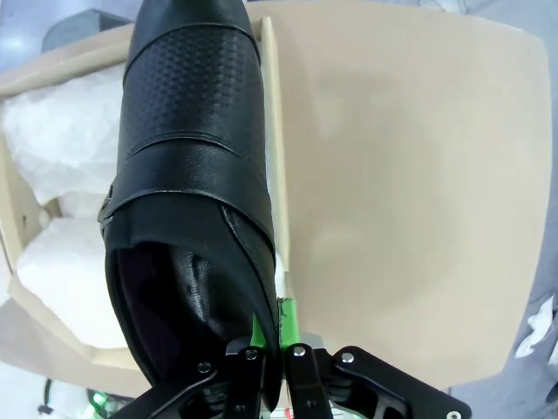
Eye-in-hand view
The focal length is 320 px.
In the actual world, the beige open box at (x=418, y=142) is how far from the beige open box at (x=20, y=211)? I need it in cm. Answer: ~50 cm
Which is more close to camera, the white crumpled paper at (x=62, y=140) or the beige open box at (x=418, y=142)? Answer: The white crumpled paper
